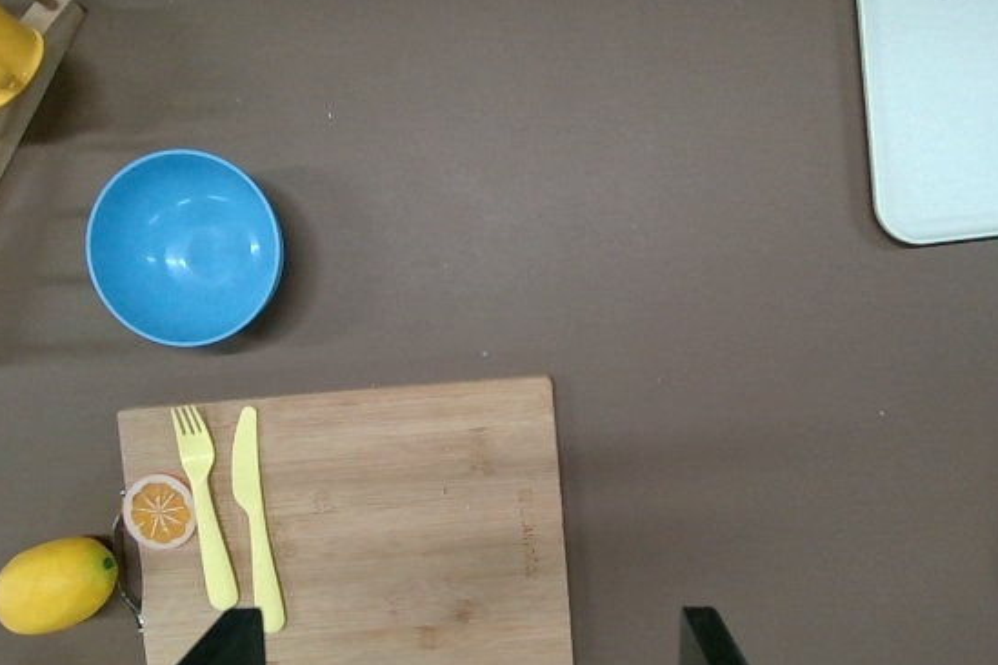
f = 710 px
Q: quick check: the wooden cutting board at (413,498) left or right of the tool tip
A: Left
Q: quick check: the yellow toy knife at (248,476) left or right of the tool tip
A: Left
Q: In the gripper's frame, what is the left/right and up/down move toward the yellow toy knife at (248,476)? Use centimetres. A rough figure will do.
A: 19 cm to the left, then 6 cm down
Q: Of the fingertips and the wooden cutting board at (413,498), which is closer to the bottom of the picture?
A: The fingertips
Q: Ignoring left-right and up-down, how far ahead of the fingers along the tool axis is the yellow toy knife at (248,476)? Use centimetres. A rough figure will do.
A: 36 cm
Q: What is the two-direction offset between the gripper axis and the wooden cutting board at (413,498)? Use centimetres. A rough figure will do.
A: 7 cm to the left, then 8 cm down
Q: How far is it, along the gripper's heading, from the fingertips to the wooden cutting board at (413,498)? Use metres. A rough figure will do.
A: 0.36 m
